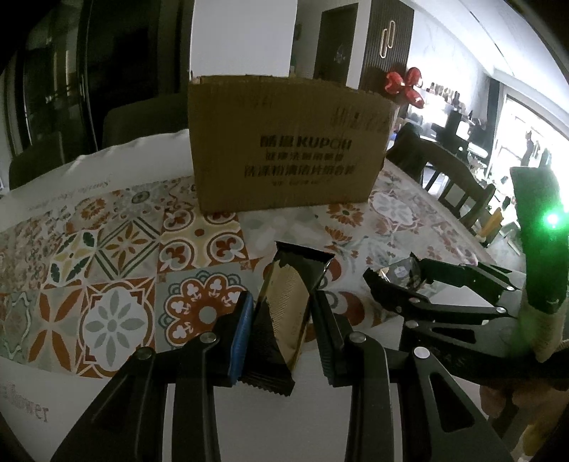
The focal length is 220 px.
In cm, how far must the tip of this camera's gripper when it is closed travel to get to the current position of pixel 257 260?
8.0

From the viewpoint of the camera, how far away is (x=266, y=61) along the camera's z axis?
96.6cm

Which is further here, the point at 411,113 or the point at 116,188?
the point at 411,113

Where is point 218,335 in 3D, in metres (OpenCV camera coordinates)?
(-0.025, 0.037, 0.078)

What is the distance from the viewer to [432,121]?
230.1 centimetres

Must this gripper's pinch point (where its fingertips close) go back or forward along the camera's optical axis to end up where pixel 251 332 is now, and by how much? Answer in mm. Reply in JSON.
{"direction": "back", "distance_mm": 27}

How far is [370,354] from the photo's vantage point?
6.4cm

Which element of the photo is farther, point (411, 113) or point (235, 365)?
point (411, 113)

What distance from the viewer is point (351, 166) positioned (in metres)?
0.244

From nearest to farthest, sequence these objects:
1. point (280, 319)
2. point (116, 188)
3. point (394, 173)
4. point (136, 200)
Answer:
point (280, 319), point (136, 200), point (116, 188), point (394, 173)

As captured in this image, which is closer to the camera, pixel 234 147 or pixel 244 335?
pixel 244 335

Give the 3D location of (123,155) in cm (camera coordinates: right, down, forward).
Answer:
(-37.1, -20.1, 38.4)

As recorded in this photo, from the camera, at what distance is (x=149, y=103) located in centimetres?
45.3

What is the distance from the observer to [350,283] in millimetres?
196

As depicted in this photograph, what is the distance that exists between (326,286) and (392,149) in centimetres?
59.8

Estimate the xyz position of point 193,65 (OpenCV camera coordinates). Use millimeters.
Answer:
(-492, -983, 846)

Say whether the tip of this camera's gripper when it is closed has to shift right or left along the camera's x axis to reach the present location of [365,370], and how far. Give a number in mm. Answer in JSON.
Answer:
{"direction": "right", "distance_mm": 27}

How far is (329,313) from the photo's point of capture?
0.312 feet

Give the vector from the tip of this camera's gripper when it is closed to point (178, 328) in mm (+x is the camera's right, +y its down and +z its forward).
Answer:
(-81, 33, 17)

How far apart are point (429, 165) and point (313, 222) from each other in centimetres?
55.0

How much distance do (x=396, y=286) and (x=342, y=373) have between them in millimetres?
102

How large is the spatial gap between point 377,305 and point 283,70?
1399 mm

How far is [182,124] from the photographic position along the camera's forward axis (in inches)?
20.06

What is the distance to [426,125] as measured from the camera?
2.341m

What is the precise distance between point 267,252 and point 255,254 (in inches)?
0.46

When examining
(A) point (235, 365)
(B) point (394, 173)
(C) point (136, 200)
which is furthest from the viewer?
(B) point (394, 173)

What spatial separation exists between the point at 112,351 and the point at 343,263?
22.8 centimetres
